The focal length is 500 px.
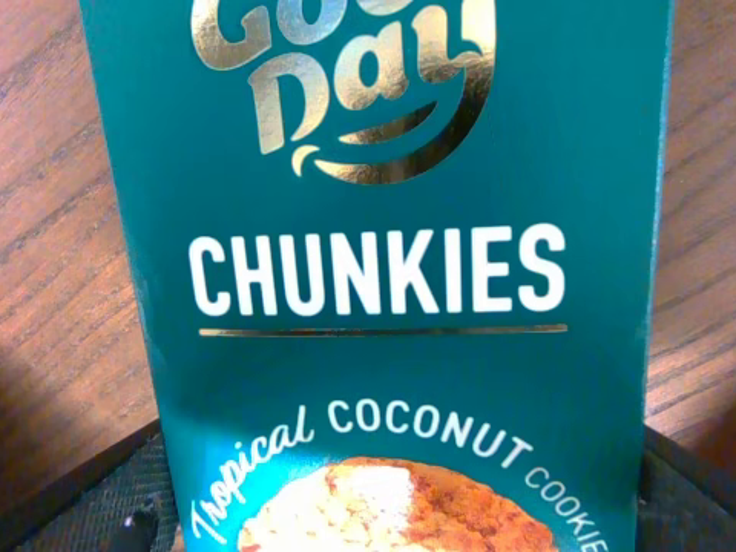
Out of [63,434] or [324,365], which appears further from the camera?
[63,434]

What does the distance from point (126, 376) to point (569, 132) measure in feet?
0.406

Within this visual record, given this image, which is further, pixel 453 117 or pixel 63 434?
pixel 63 434

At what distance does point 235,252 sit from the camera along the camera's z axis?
0.072 metres

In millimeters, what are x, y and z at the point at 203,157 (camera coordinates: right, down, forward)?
(-23, -16, 69)

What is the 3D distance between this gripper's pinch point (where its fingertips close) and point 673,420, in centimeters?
6.9

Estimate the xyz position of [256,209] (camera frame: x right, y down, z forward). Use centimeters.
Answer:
(-1.5, -0.9, 6.9)

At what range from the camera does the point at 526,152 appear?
2.44 inches

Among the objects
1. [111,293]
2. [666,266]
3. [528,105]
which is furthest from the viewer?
[111,293]

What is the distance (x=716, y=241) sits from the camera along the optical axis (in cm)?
9.9

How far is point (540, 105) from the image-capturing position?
0.060m

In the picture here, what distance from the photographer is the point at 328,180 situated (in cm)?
6.7

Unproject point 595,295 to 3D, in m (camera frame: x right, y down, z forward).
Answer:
(0.031, 0.003, 0.065)

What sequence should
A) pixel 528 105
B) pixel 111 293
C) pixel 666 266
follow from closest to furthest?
pixel 528 105
pixel 666 266
pixel 111 293

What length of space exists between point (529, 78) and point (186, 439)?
0.074 metres

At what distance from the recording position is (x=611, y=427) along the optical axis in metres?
0.070

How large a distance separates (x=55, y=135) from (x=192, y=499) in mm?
91

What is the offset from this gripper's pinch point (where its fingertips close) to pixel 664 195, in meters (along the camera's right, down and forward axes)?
(0.058, -0.051, 0.004)

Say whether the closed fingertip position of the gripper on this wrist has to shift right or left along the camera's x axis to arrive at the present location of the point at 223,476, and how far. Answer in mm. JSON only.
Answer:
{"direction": "left", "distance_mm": 27}

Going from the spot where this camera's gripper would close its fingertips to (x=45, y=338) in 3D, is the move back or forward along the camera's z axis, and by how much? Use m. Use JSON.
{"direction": "forward", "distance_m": 0.041}

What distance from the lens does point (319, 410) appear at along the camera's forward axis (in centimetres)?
7.6

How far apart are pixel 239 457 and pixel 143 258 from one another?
35mm

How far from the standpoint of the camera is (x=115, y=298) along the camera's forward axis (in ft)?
0.421

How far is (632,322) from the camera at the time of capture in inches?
2.60

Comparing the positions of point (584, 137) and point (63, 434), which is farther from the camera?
point (63, 434)

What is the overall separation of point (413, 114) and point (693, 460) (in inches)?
2.52

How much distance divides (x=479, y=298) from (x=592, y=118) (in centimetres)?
2.7
